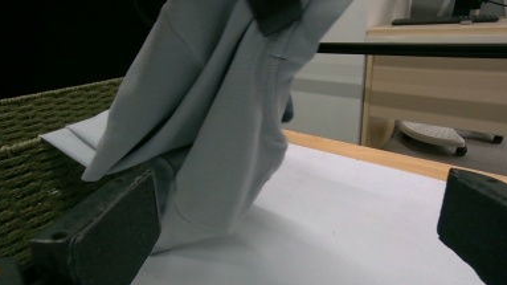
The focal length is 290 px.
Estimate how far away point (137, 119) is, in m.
0.211
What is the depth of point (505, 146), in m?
1.728
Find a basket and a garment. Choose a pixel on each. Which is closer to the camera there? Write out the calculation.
Basket: pixel (40, 187), depth: about 28.8 cm
Garment: pixel (203, 96), depth: about 19.4 cm
Comparison: 19.4 < 28.8
Closer to the camera: garment
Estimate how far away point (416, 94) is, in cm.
129.8
